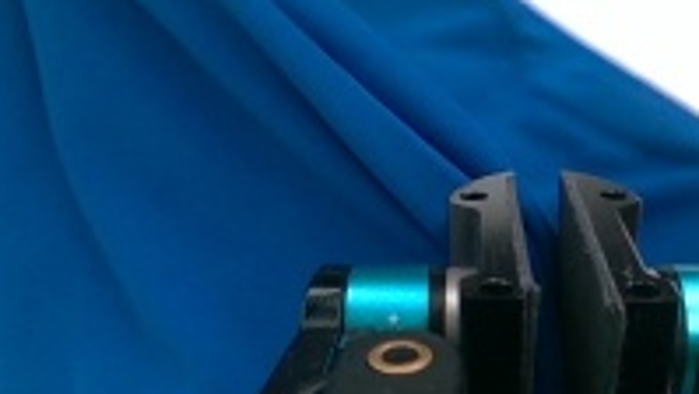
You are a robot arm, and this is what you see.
[request] Compute the depth of the cloth at pixel 131,167 in camera coordinates. Roughly is fine.
[reply] approximately 186 millimeters
[request] What's the range from the camera to the spot at pixel 75,1? Roughly is fine.
[reply] approximately 190 millimeters
[request] camera to the spot at pixel 43,321 distance pls
Roughly is fine.
[reply] approximately 178 millimeters
[request] I want to know how far the spot at pixel 216,198 is from the camera. Roughly is fine.
[reply] approximately 182 millimeters
[request] Say whether the spot at pixel 486,96 is located less than 120 millimeters from the camera that shot this.
[reply] no
[request] Are the camera and the spot at pixel 648,371 less than 160 millimeters apart?
[reply] yes
